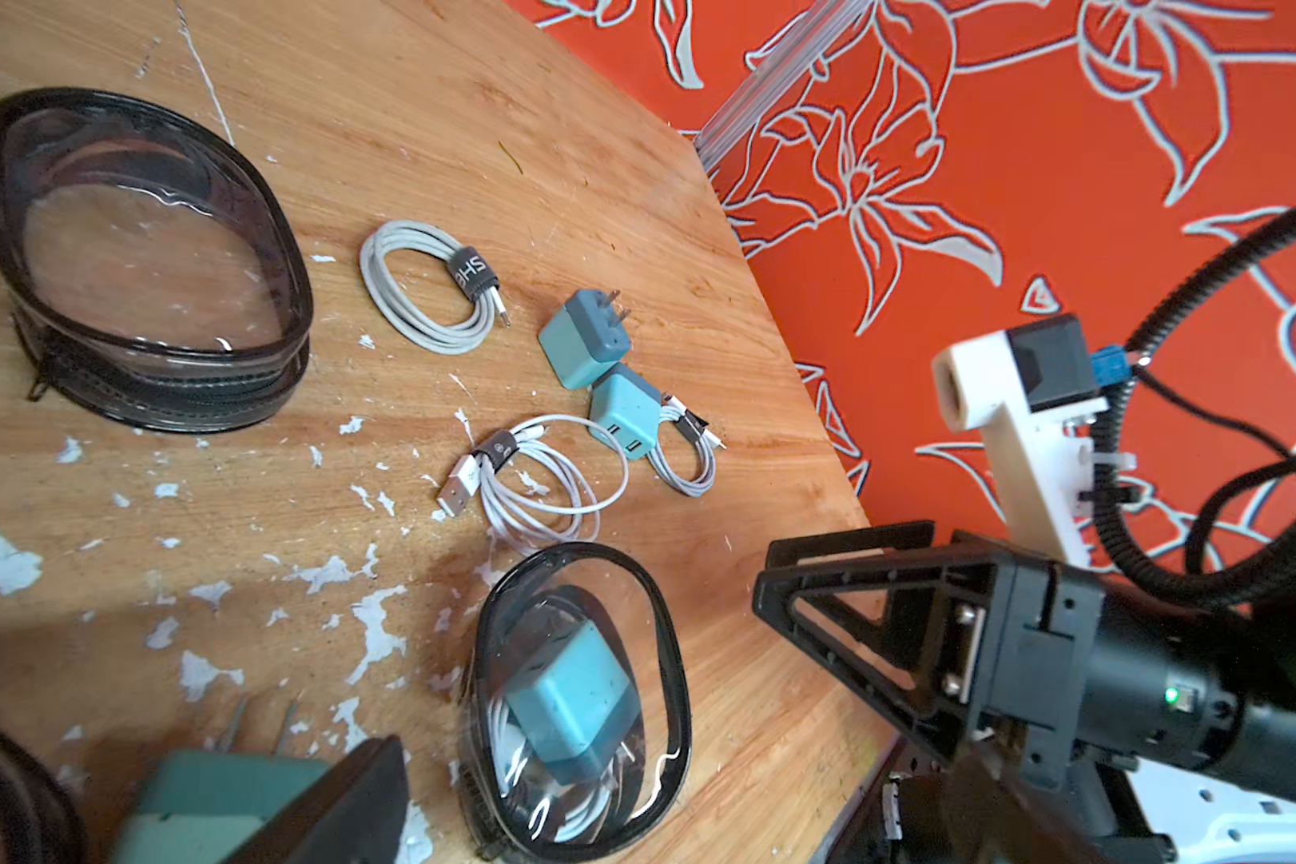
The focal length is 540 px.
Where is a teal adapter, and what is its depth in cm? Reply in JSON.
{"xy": [586, 341], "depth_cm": 31.9}
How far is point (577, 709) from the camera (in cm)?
19.5
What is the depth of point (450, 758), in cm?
20.0
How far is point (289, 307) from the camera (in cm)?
19.6
